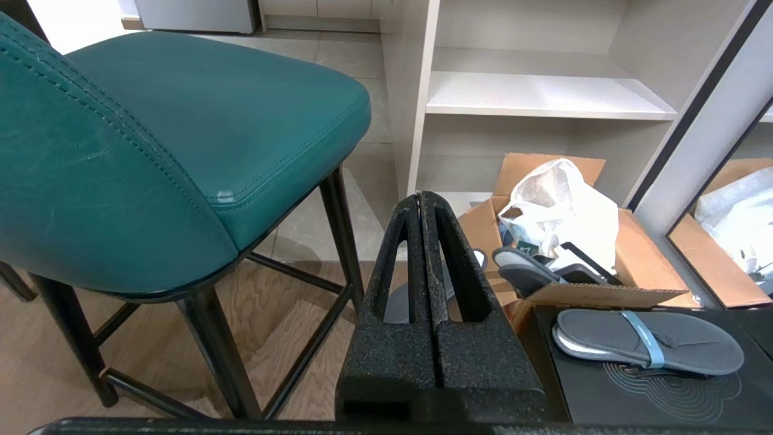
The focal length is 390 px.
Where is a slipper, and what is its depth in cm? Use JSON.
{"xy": [650, 341], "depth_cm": 60.4}
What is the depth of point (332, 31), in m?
2.379
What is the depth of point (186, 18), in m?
2.202
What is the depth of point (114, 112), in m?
0.214
